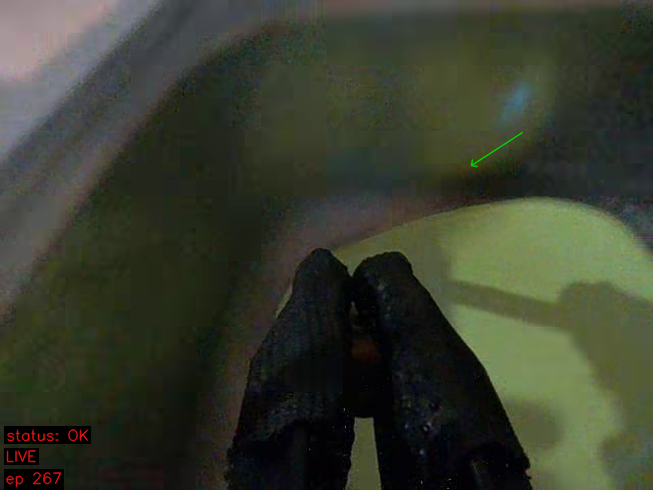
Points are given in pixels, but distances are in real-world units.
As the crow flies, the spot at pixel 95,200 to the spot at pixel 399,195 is 221mm.
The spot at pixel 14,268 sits 128mm from the camera.
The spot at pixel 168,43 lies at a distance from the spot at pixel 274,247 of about 140mm.
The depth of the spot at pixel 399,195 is 321mm.
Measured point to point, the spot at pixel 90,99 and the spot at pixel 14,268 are 90mm apart.
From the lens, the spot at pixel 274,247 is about 290mm away.
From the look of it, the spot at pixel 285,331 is 68mm from the camera.
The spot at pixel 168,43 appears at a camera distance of 216mm.
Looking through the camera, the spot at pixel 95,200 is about 156mm away.
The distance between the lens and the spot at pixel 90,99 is 182mm.
